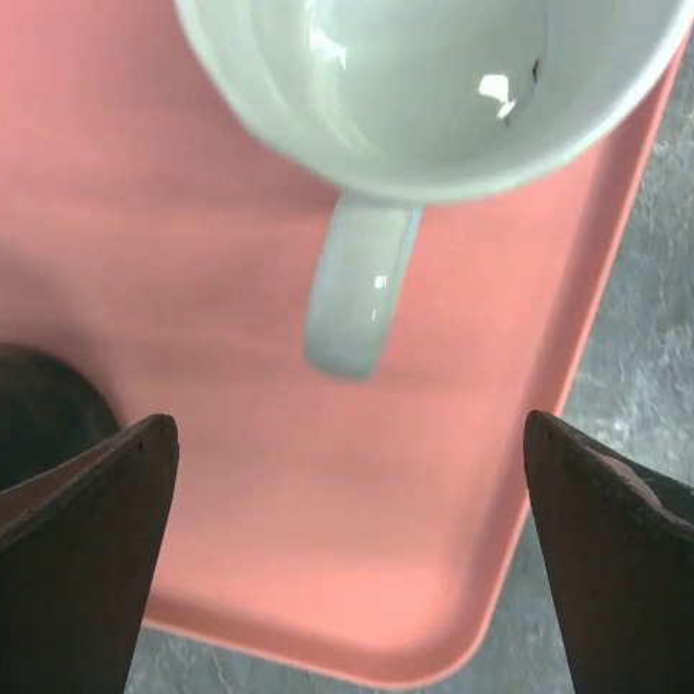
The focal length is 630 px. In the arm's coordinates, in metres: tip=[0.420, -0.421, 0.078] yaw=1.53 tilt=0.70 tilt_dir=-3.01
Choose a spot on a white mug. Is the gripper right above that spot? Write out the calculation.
White mug: pixel (427, 87)
Spot straight below the gripper: (373, 370)
Offset right in the picture ~ 0.015 m
Offset up in the picture ~ 0.088 m
Picture right, in the arm's axes = (cos(yaw), sin(yaw)) = (cos(1.53), sin(1.53)) = (0.041, 0.999)
Picture up, in the arm's axes = (-sin(yaw), cos(yaw)) = (-0.999, 0.041)
Move = offset right * picture right + offset up * picture up = 0.015 * (0.041, 0.999) + 0.088 * (-0.999, 0.041) = (-0.087, 0.019) m
Goal = tip + move = (0.420, -0.421) + (-0.087, 0.019) = (0.333, -0.402) m
Length of the move = sqrt((-0.087)**2 + 0.019**2) = 0.089 m
Lined up (within 0.02 m)? 0.089 >= 0.02, so no
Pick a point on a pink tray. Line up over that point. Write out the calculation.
Pink tray: pixel (65, 217)
Spot straight below the gripper: (373, 370)
Offset right in the picture ~ -0.101 m
Offset up in the picture ~ 0.051 m
Picture right, in the arm's axes = (cos(yaw), sin(yaw)) = (cos(1.53), sin(1.53)) = (0.041, 0.999)
Picture up, in the arm's axes = (-sin(yaw), cos(yaw)) = (-0.999, 0.041)
Move = offset right * picture right + offset up * picture up = -0.101 * (0.041, 0.999) + 0.051 * (-0.999, 0.041) = (-0.055, -0.099) m
Goal = tip + move = (0.420, -0.421) + (-0.055, -0.099) = (0.365, -0.520) m
Length of the move = sqrt((-0.055)**2 + (-0.099)**2) = 0.113 m
Lined up already (within 0.02 m)? 0.113 >= 0.02, so no
